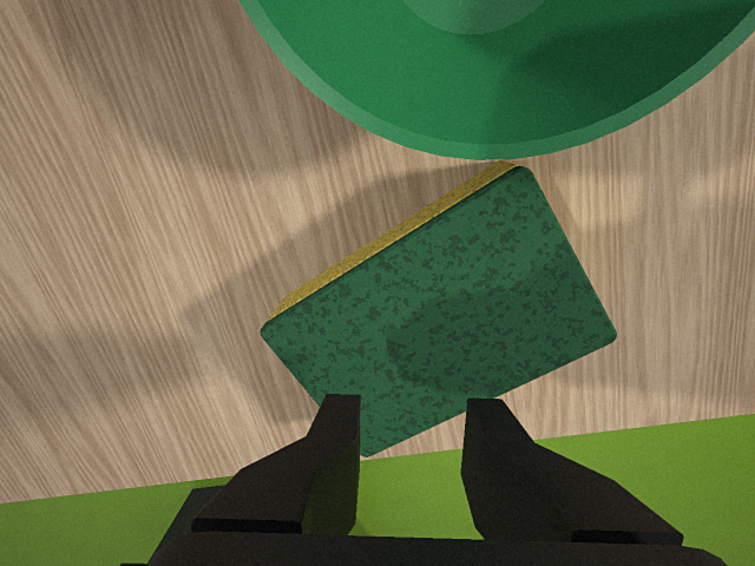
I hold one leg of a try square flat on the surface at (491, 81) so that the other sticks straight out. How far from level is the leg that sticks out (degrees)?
36°
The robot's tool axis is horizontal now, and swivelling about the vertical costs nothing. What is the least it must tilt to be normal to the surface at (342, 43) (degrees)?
35°
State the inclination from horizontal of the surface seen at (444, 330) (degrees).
0°
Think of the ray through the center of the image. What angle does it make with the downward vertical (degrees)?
21°
